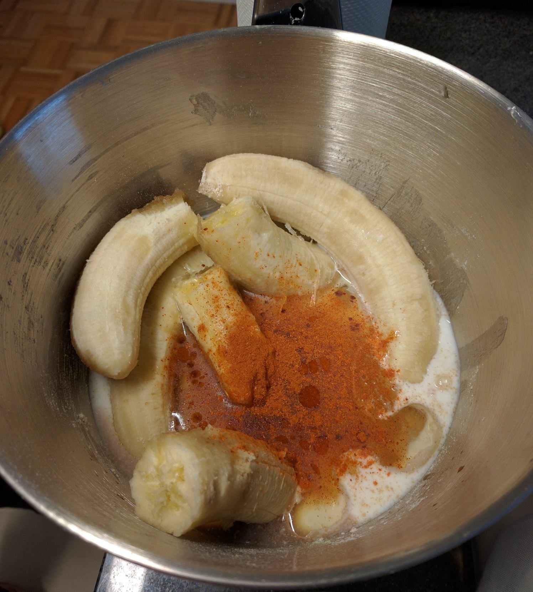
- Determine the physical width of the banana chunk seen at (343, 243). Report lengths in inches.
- 1.2 in
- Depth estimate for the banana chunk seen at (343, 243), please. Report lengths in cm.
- 28.5 cm
